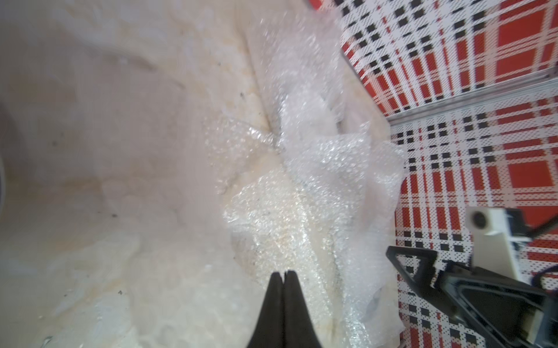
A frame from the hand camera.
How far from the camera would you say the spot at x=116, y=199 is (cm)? 15.6 centimetres
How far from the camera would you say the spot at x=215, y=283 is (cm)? 20.3 centimetres
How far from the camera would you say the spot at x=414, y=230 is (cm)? 69.2 centimetres
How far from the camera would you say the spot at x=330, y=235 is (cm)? 36.5 centimetres
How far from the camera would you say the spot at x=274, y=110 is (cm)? 28.9 centimetres
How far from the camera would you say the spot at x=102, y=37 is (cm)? 16.2 centimetres
